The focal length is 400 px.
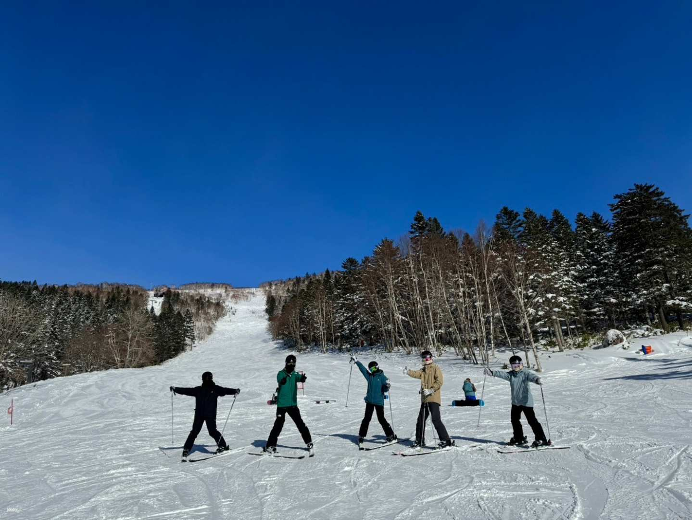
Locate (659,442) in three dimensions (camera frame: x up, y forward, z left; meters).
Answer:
(-3.30, 7.25, -5.67)

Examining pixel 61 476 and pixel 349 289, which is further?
pixel 349 289

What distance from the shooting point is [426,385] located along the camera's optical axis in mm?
8117

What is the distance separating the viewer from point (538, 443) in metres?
7.48

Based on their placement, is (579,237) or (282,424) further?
(579,237)

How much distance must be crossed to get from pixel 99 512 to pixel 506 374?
7288 millimetres

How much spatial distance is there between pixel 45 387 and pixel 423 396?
86.1ft

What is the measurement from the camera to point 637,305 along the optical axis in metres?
37.0

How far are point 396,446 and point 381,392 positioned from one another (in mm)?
1158

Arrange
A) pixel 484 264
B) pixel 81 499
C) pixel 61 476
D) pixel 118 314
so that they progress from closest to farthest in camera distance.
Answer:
pixel 81 499 → pixel 61 476 → pixel 484 264 → pixel 118 314

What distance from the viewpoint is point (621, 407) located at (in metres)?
11.6

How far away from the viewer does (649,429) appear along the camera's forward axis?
853 cm

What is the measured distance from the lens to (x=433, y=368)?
27.0 feet

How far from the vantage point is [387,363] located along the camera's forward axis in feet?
114

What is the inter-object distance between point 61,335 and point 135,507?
7759cm

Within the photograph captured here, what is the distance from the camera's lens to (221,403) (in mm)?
19094

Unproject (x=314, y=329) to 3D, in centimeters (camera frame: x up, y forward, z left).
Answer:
(-1130, 6519, 508)

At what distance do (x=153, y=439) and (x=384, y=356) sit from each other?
30.1 metres

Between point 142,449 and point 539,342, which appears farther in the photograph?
point 539,342

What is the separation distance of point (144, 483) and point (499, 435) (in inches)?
289

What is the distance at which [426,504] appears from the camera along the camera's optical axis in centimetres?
501

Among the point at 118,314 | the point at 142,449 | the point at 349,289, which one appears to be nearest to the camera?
the point at 142,449

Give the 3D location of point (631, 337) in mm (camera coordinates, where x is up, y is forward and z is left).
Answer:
(-6103, 31703, -22550)
